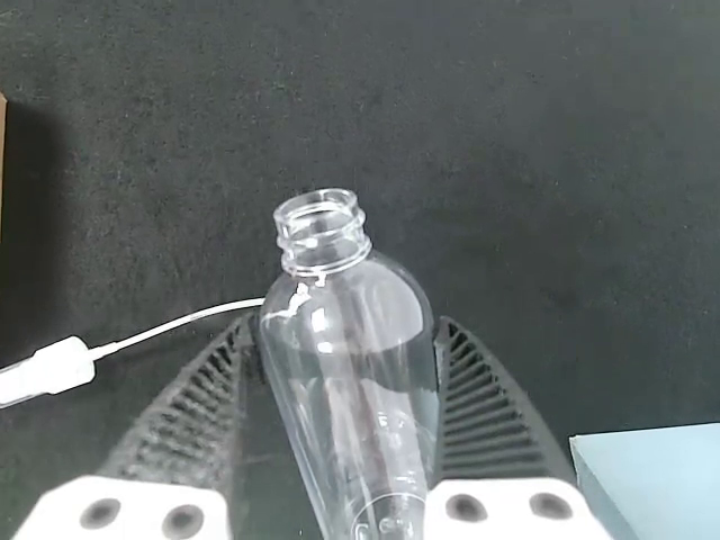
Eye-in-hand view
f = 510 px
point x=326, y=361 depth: 12 centimetres
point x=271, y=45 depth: 29 centimetres
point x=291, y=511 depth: 24 centimetres
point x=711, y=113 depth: 29 centimetres
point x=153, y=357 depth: 25 centimetres
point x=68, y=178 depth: 27 centimetres
